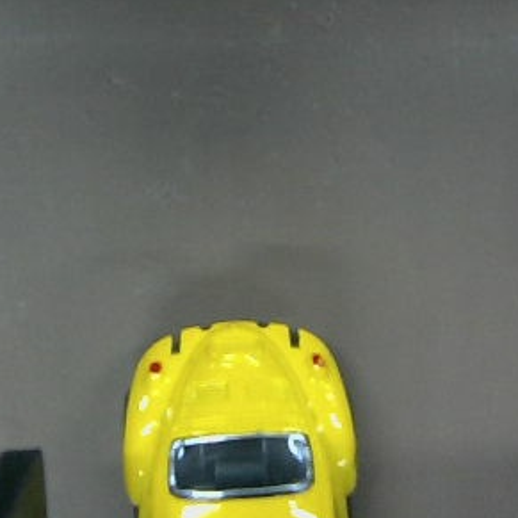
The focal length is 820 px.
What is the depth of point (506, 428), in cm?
18.0
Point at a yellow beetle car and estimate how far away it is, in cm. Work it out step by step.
Location: (241, 469)
Edge pixels: (125, 457), (355, 457)
Apparent size = 355 - 125 = 230 px
Physical size: about 4.5 cm
Depth = focal length * physical size / apparent size = 820 * 4.5 / 230 = 16.0 cm
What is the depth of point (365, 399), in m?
0.180
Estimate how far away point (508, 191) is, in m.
0.179
